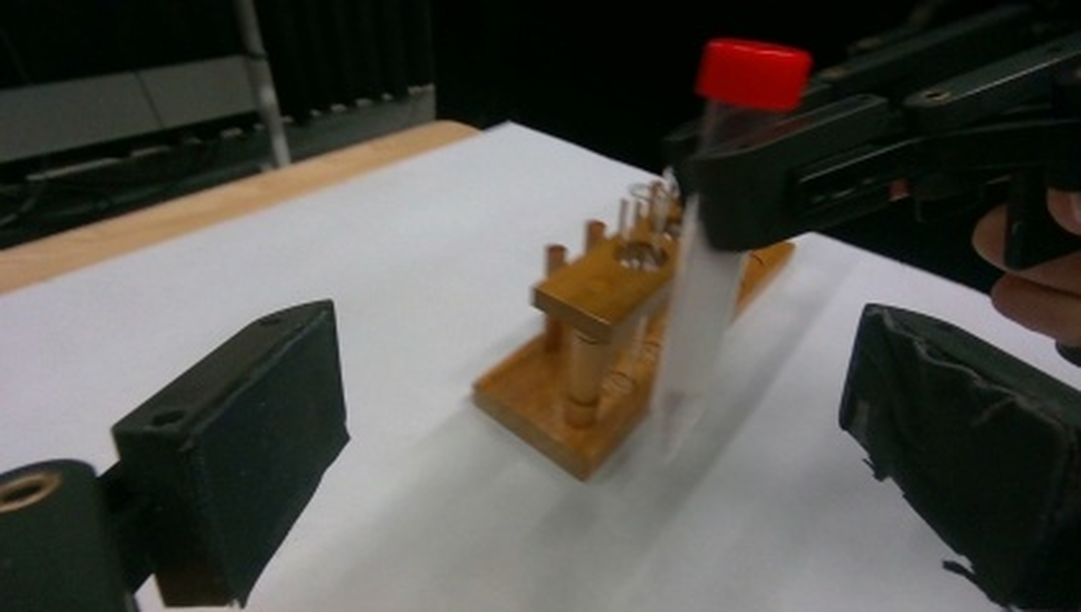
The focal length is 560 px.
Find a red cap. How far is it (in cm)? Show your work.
Position in the image: (753, 72)
Endpoints: (748, 104), (759, 41)
Apparent size = √((759 − 748)² + (104 − 41)²) = 64 px
True size ≈ 1.3 cm
Distance from the camera = focal length × true size ÷ apparent size = 560 × 1.3 ÷ 64 = 11.4 cm
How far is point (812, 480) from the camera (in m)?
0.24
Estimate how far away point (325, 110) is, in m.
2.23
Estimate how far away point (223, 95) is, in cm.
157.1
